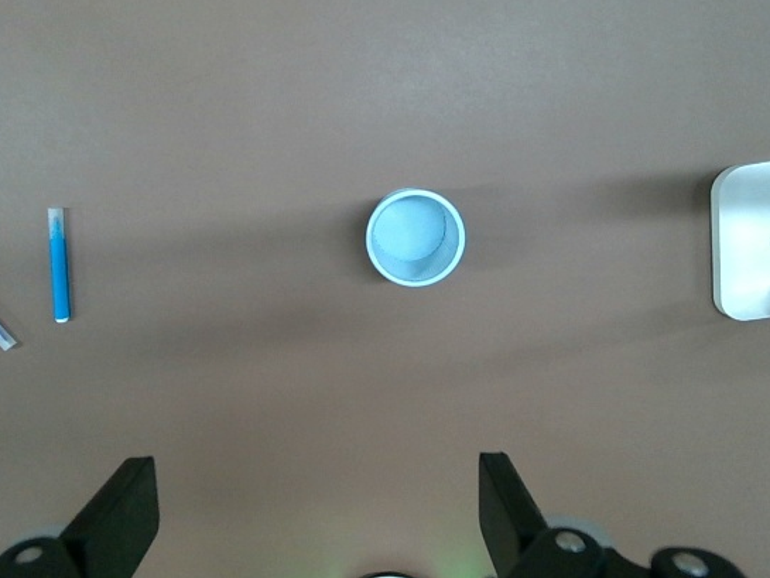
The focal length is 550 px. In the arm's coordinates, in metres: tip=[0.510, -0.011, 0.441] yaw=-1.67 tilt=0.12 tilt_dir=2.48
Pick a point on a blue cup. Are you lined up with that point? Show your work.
Blue cup: at (416, 231)
Where the gripper would land: (366, 232)
Offset right in the picture ~ 0.054 m
Offset up in the picture ~ 0.003 m
Picture right, in the arm's axes = (cos(yaw), sin(yaw)) = (cos(-1.67), sin(-1.67)) = (-0.099, -0.995)
Picture up, in the arm's axes = (-sin(yaw), cos(yaw)) = (0.995, -0.099)
Move = offset right * picture right + offset up * picture up = 0.054 * (-0.099, -0.995) + 0.003 * (0.995, -0.099) = (-0.002, -0.054) m
Goal = tip + move = (0.510, -0.011) + (-0.002, -0.054) = (0.508, -0.065) m
Length of the move = sqrt((-0.002)**2 + (-0.054)**2) = 0.054 m
Lined up (within 0.02 m)? 0.054 >= 0.02, so no
